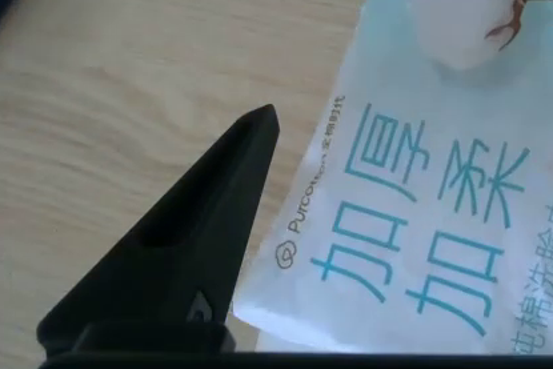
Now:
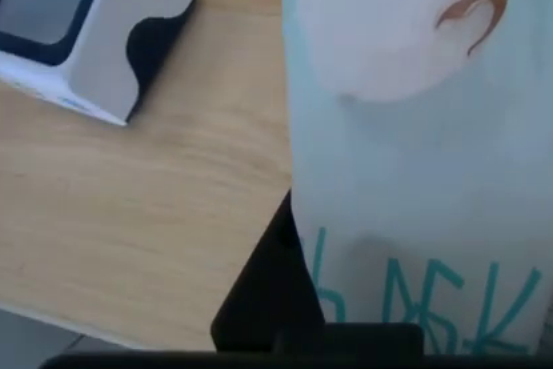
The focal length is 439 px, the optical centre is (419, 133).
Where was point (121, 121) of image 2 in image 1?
out of view
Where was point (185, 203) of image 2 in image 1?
[21, 189]
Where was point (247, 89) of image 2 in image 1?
[118, 49]
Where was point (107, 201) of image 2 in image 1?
out of view
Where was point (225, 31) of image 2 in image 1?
out of view
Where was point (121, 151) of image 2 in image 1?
out of view
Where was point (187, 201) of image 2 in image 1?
[23, 187]
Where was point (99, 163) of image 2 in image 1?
out of view
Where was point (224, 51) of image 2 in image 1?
out of view
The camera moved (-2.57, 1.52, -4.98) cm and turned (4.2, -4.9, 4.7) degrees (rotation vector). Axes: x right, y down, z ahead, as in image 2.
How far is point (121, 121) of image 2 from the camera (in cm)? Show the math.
Match in image 1: out of view, so can't triangulate
Estimated depth ≈ 28.9 cm
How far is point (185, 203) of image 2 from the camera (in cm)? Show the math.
Match in image 1: (21, 189)
Lens distortion: small
Without the rotation = (21, 189) rotated by (-4.2, 4.9, -4.7) degrees = (86, 246)
Shift in x = 86 - 185 = -99 px
Pixels from centre = 86 - 419 = -333 px
Depth = (focal length · move right - pixels from centre · move ahead) / shift = (439 · (-2.57) - (-333) · (-4.98)) / (-99) = (-1128.23 - 1658.34) / (-99) = -2786.57 / (-99) = 28.1 cm
